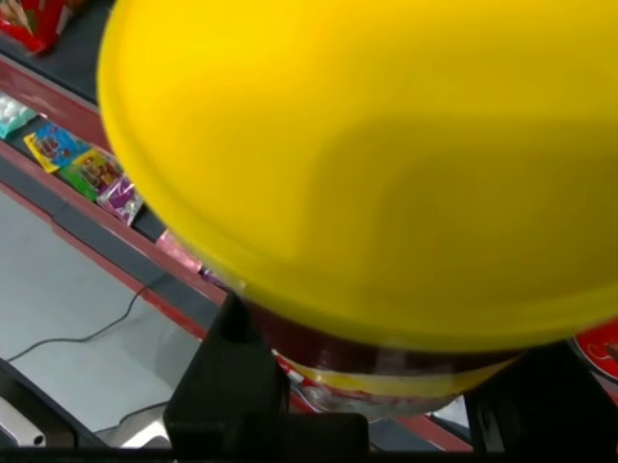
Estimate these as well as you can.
* **real distance the surface at <173, 367> to the surface at <206, 311>:** 0.19m
* **lens-to-surface at <48, 355> distance:** 1.26m
* **deeper object, the surface at <173, 367> vs the surface at <0, 172>:** the surface at <0, 172>
* **the surface at <40, 346> depth from viewpoint:** 1.27m
